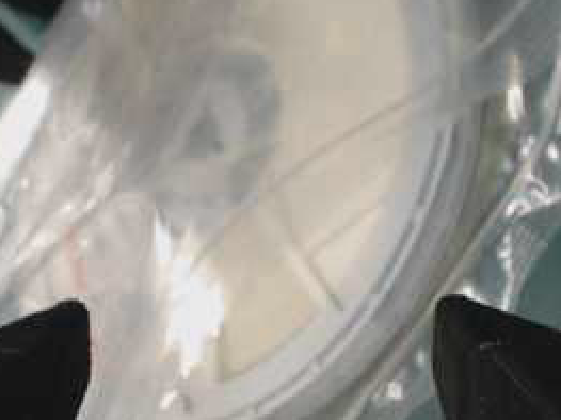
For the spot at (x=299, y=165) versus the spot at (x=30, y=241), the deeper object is the spot at (x=30, y=241).
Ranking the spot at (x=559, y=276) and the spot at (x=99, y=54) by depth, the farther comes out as the spot at (x=99, y=54).
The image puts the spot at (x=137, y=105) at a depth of 41.2 cm.
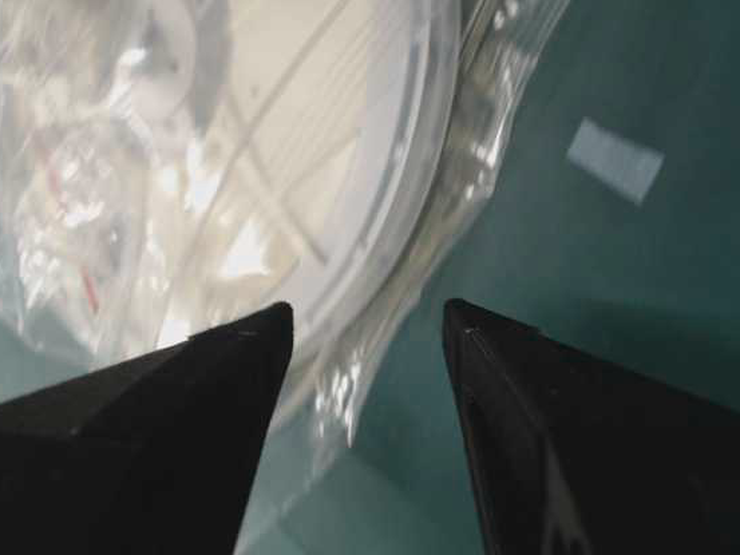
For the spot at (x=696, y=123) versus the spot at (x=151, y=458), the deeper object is the spot at (x=696, y=123).
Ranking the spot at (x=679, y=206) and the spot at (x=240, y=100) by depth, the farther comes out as the spot at (x=240, y=100).
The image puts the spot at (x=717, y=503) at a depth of 7.6 cm.
